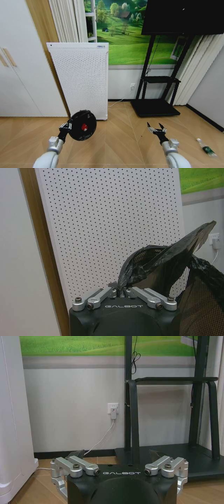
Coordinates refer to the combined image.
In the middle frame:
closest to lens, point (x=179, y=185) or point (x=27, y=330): point (x=179, y=185)
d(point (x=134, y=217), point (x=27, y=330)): 70 centimetres
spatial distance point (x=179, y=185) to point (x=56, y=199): 49 centimetres
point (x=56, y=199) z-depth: 52 centimetres
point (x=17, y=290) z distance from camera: 60 centimetres
